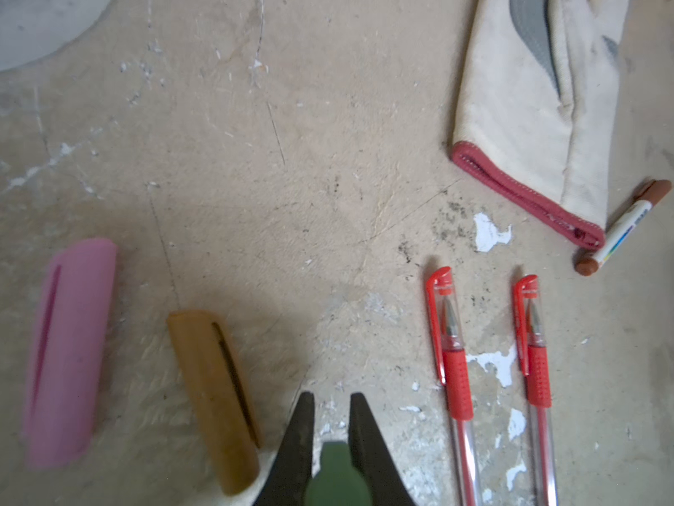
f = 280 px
Distance of the dark green pen cap at column 332, row 475 from the lens? Use meters.

0.065

What distance separates the pink cap at column 68, row 351 from the camera? Use meters.

0.077

How much distance separates the camera from the gold cap at column 215, row 399? Use meters.

0.090

How much farther into the scene does the spot at pixel column 655, row 59 lie than the spot at pixel column 115, row 423? Use meters.

0.193

What is the depth value of the spot at pixel column 627, row 127? Use meters.

0.242

Is the spot at pixel column 422, row 477 less than 0.2m out from the lens? Answer yes or no.

yes

